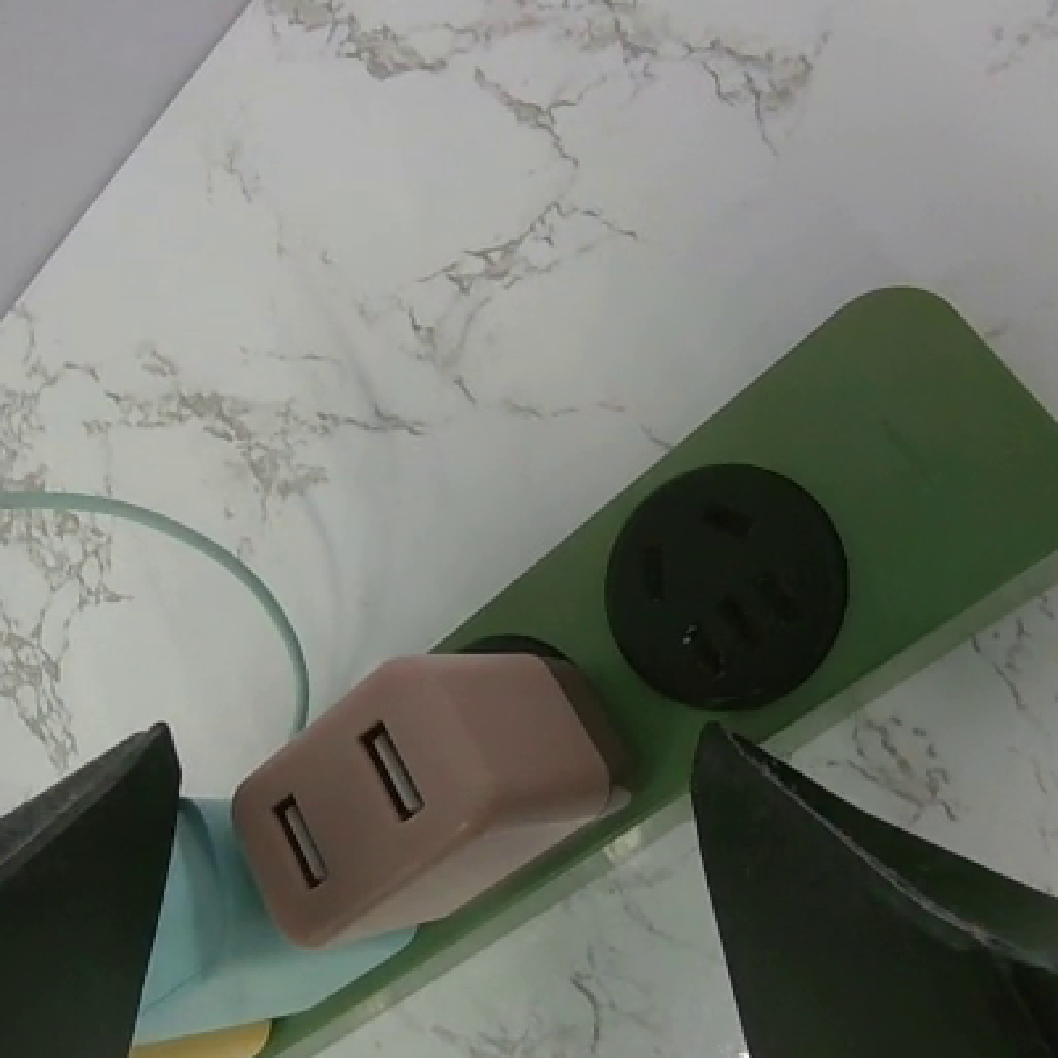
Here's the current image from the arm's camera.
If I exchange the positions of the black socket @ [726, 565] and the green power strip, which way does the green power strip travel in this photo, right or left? Left
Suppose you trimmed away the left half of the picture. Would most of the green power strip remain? Yes
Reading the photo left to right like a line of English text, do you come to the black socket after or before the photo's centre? After
